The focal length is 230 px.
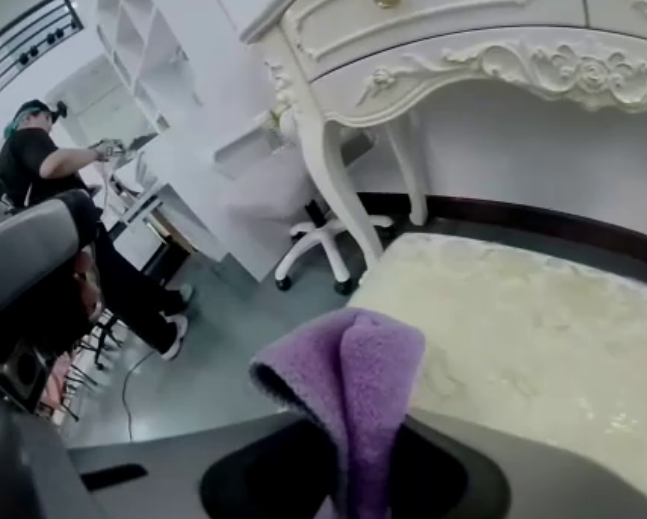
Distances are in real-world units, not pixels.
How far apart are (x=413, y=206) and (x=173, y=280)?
199.5cm

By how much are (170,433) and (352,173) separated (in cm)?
146.1

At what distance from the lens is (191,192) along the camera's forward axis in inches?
33.77

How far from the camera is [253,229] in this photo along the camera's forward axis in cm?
105.8

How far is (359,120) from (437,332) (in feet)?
1.11

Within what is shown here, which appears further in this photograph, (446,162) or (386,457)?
(446,162)

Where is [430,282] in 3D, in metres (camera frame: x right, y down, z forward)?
(0.092, 0.018, 0.181)

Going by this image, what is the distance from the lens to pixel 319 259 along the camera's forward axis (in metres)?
1.04

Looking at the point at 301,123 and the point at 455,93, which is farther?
the point at 455,93

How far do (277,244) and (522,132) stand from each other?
3.548 ft

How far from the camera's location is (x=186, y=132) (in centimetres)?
79.4

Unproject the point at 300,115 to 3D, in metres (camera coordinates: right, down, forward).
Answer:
(-0.053, -0.287, 0.432)

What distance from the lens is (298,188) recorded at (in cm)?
58.4

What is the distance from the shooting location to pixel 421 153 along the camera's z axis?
753 mm

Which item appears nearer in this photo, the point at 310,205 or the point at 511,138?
the point at 511,138

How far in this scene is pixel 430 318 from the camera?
15.7 cm

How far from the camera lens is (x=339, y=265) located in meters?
0.82
